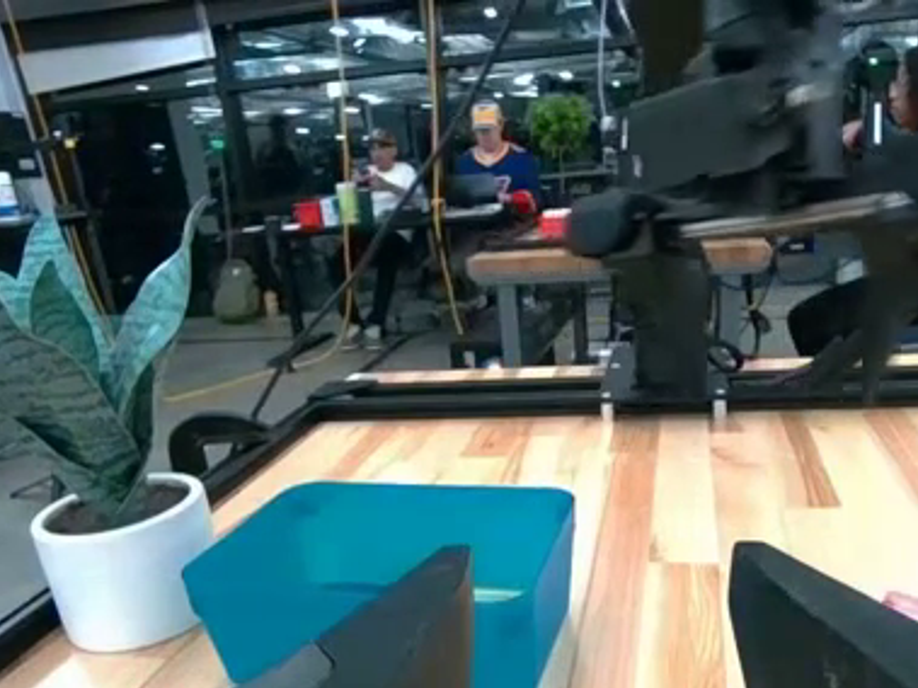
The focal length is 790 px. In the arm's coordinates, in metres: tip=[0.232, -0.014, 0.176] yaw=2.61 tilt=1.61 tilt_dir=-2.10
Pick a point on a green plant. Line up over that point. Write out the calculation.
Green plant: at (66, 376)
Spot straight below the gripper: below the image
Offset right in the image ≈ -0.251 m
Offset up in the image ≈ 0.281 m
Image right, in the arm's axes = (cos(yaw), sin(yaw)) = (cos(2.61), sin(2.61)) = (-0.862, 0.507)
Image up, in the arm's axes = (-sin(yaw), cos(yaw)) = (-0.507, -0.862)
Move = offset right × image right + offset up × image up = -0.251 × (-0.862, 0.507) + 0.281 × (-0.507, -0.862) = (0.074, -0.369) m
New position = tip + move = (0.232, -0.014) + (0.074, -0.369) = (0.306, -0.383) m
Length of the move = √(0.074² + (-0.369)²) = 0.376 m
Lined up to begin with (within 0.02 m)? 0.376 ≥ 0.02, so no
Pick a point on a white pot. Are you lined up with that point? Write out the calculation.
White pot: at (115, 570)
Spot straight below the gripper: below the image
Offset right in the image ≈ -0.258 m
Offset up in the image ≈ 0.293 m
Image right, in the arm's axes = (cos(yaw), sin(yaw)) = (cos(2.61), sin(2.61)) = (-0.862, 0.507)
Image up, in the arm's axes = (-sin(yaw), cos(yaw)) = (-0.507, -0.862)
Move = offset right × image right + offset up × image up = -0.258 × (-0.862, 0.507) + 0.293 × (-0.507, -0.862) = (0.074, -0.383) m
New position = tip + move = (0.232, -0.014) + (0.074, -0.383) = (0.306, -0.397) m
Length of the move = √(0.074² + (-0.383)²) = 0.390 m
Lined up (within 0.02 m)? 0.390 ≥ 0.02, so no
